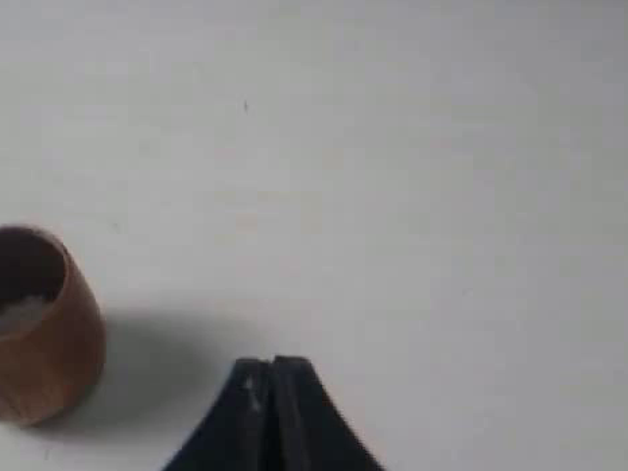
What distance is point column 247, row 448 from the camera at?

8 cm.

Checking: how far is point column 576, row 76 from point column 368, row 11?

Roughly 18 cm in a straight line.

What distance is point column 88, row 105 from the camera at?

It's roughly 49 cm from the lens.

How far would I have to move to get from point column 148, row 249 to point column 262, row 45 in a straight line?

approx 23 cm

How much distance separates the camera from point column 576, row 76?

About 54 cm from the camera.

